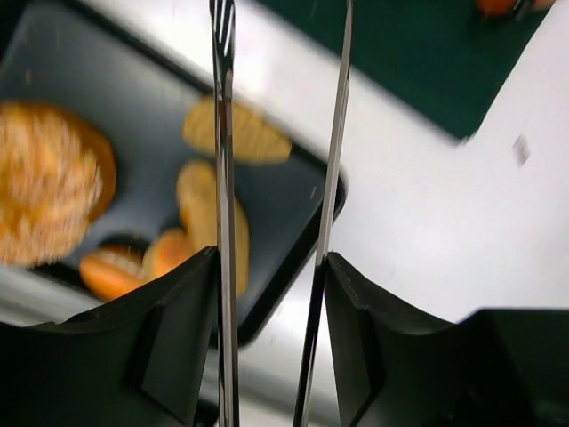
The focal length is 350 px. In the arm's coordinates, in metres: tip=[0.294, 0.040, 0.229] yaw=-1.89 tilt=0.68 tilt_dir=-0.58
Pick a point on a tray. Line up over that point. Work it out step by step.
Tray: pixel (66, 57)
Going straight down, the gripper lands at: (237, 187)
Gap right in the picture ~ -0.145 m
Gap up in the picture ~ 0.116 m
Picture right, in the arm's axes = (cos(yaw), sin(yaw)) = (cos(-1.89), sin(-1.89)) = (-0.314, -0.949)
Picture up, in the arm's axes = (-sin(yaw), cos(yaw)) = (0.949, -0.314)
Move = gap right * picture right + gap up * picture up = -0.145 * (-0.314, -0.949) + 0.116 * (0.949, -0.314) = (0.156, 0.101) m
Goal = tip + move = (0.294, 0.040) + (0.156, 0.101) = (0.450, 0.141) m
Length of the move = sqrt(0.156**2 + 0.101**2) = 0.186 m
Lined up to begin with (within 0.02 m)? 0.186 >= 0.02, so no
